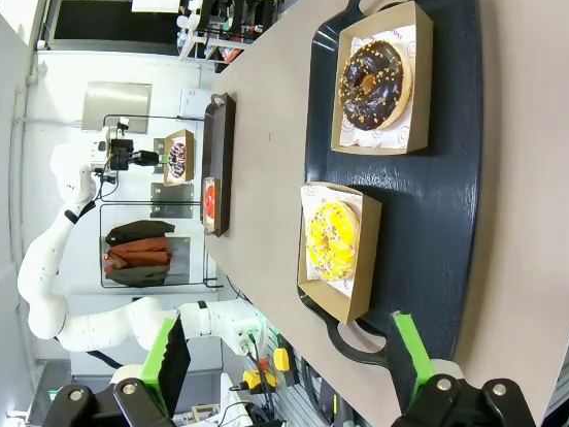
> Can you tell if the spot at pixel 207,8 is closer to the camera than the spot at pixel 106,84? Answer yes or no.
Yes
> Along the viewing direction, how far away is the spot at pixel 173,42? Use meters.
Close to 4.41 m.
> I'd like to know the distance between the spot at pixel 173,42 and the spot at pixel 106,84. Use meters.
They're about 1.03 m apart.
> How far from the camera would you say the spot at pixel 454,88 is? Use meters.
The spot at pixel 454,88 sits about 0.30 m away.
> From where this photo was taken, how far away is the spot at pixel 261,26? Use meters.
About 3.24 m from the camera.
